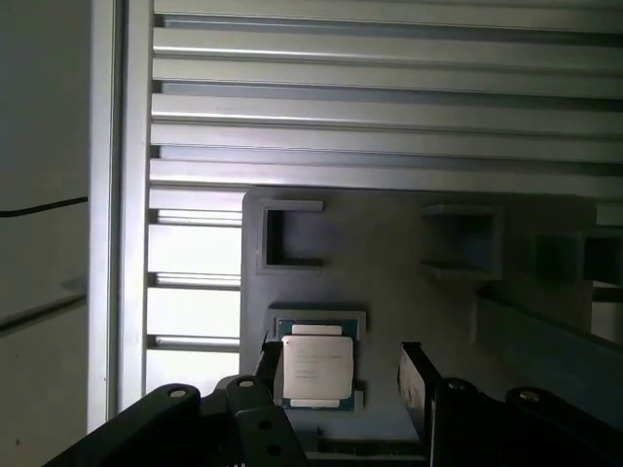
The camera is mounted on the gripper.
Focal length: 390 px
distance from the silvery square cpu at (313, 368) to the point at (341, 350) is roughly 2cm
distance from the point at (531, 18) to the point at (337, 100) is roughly 13cm
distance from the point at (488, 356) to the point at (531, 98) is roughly 16cm
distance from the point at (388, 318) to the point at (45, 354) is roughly 119cm
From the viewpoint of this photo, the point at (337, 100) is 24cm away.
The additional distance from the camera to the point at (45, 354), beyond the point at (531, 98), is 83cm.
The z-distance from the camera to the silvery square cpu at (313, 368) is 22cm.
